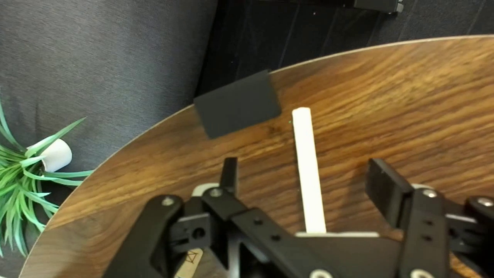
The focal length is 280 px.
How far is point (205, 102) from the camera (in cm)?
17.8
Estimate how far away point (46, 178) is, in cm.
70.4
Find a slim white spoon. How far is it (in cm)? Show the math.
Location: (309, 170)
Endpoints: (298, 172), (318, 169)
Span in pixels = sqrt((318 - 298)^2 + (172 - 169)^2) = 20 px
True span: about 1.2 cm
Distance = focal length * true span / span in pixels = 280 * 1.2 / 20 = 16.8 cm
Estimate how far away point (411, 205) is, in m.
0.108
